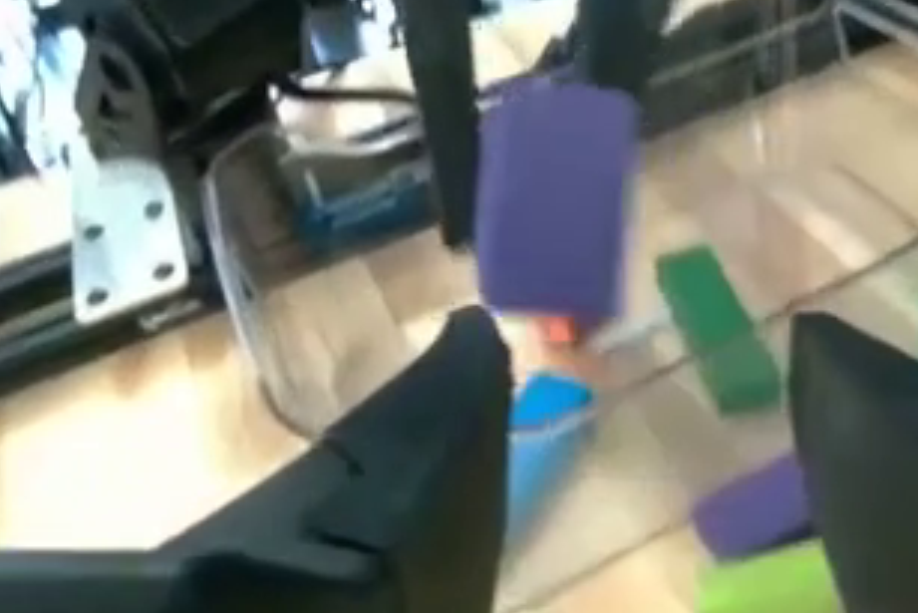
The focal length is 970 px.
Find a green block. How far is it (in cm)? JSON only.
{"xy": [740, 375], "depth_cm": 35.8}
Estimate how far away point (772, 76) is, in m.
0.52
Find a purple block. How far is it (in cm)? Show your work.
Pixel: (560, 127)
Opposite edges: (546, 312), (562, 85)
Size in the image = sqrt((562 - 546)**2 + (312 - 85)**2) = 228 px
Physical size ~ 3.3 cm
Depth = focal length * physical size / size in the image = 970 * 3.3 / 228 = 14.0 cm
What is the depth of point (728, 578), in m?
0.28
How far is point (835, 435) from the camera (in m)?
0.09
